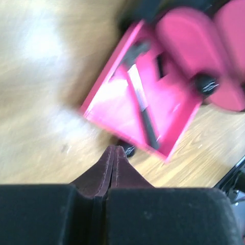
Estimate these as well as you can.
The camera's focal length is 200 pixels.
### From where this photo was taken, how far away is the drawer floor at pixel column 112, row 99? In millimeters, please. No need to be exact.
roughly 262 millimeters

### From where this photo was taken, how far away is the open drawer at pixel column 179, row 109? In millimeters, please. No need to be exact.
roughly 333 millimeters

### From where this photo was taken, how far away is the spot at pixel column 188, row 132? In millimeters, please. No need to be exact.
roughly 402 millimeters

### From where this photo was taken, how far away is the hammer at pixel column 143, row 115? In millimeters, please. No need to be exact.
roughly 290 millimeters

